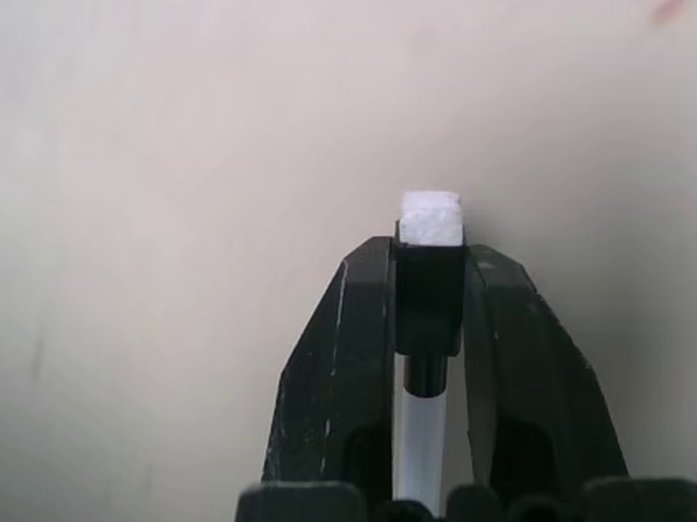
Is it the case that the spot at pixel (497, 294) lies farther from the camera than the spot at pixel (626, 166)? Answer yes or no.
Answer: no
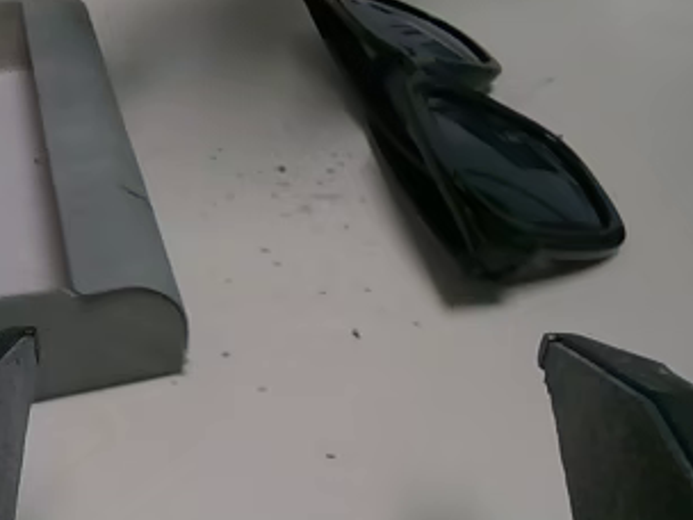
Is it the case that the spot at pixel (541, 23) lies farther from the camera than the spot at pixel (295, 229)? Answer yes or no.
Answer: yes
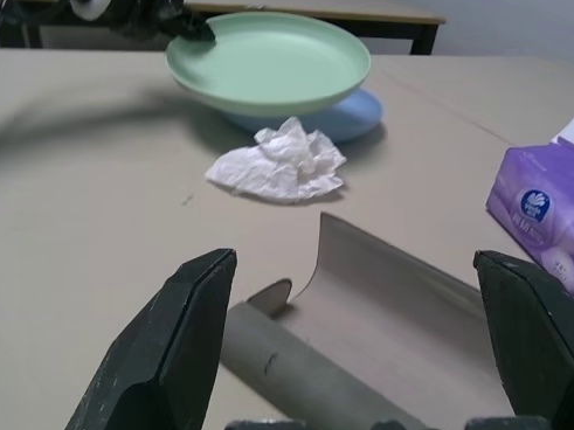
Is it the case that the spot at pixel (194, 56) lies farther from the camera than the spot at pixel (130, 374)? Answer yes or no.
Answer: yes
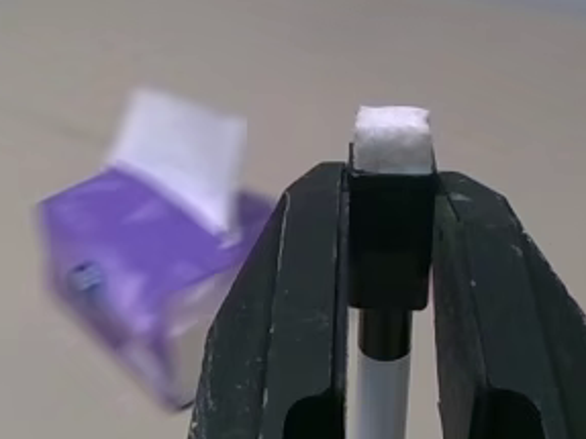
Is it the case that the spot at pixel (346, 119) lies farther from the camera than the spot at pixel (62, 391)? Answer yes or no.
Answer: yes
